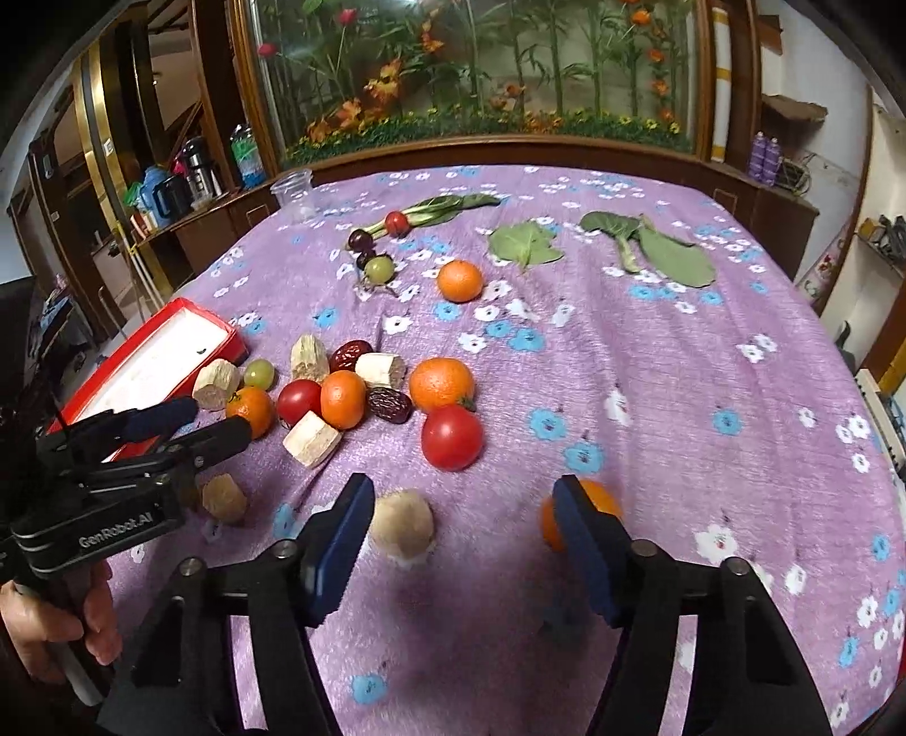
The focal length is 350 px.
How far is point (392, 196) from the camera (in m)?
0.520
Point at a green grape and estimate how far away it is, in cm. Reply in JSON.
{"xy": [379, 269], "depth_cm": 30.0}
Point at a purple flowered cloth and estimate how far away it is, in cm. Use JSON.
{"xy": [715, 407], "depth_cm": 18.6}
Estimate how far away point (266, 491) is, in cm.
17.8
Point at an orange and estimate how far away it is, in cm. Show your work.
Pixel: (341, 389)
Opposite edges: (343, 370), (343, 429)
Span in the image = 429 - 370 = 59 px
True span ≈ 3.4 cm
Depth = focal length * true span / span in the image = 350 * 3.4 / 59 = 20.2 cm
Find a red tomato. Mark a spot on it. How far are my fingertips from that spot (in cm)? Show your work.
Where the fingertips would meet: pixel (465, 485), depth ≈ 12.9 cm
Red tomato: pixel (451, 430), depth ≈ 16.6 cm
Ahead = object depth - fingertip depth = 16.6 - 12.9 = 3.7 cm
Right of the fingertips ≈ -0.6 cm
Down from the fingertips ≈ -1.7 cm
Total distance = sqrt(ahead^2 + right^2 + down^2) = sqrt(3.7^2 + (-0.6)^2 + (-1.7)^2) = 4.1 cm
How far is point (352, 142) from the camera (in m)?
1.083
